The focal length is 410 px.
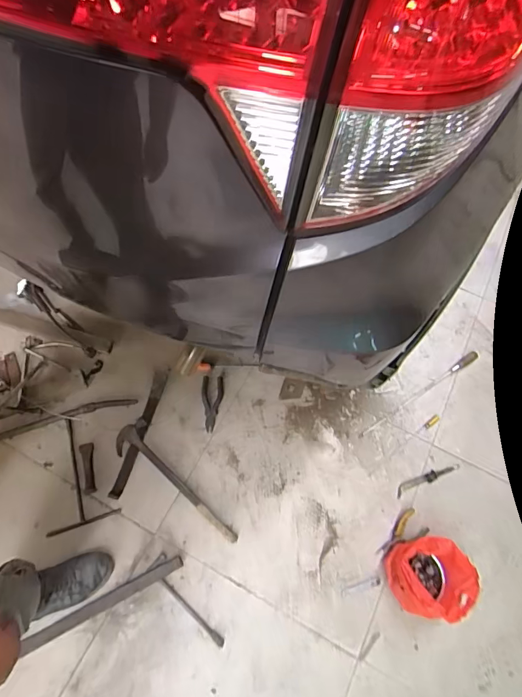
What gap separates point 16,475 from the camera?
1.144 metres

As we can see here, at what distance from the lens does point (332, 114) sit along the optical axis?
316mm

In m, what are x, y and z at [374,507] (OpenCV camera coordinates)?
(0.313, 0.440, 1.130)

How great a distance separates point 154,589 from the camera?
103.7 cm

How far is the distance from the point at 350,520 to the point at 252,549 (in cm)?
27.7

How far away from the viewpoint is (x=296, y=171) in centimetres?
37.3

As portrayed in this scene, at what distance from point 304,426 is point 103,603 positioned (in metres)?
0.689

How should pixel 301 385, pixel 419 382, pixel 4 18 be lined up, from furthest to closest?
pixel 419 382
pixel 301 385
pixel 4 18

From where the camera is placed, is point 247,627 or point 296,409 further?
point 296,409

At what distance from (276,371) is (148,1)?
1.657ft

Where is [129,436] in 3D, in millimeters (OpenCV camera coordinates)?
(-380, 252, 1178)

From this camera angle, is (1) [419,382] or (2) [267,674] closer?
(2) [267,674]

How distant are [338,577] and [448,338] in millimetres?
821

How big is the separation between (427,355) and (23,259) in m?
1.169

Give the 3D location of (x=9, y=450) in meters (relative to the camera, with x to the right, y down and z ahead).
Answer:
(-0.716, 0.289, 1.162)

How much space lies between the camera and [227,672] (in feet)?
3.144

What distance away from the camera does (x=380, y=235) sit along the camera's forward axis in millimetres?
435

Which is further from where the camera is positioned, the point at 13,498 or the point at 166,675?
the point at 13,498

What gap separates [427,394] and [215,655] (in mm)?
913

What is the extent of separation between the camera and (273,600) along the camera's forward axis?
1.034m

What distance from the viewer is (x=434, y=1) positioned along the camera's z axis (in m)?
0.315

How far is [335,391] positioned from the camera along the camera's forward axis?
128.5 centimetres

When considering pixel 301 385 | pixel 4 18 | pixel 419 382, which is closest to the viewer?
pixel 4 18
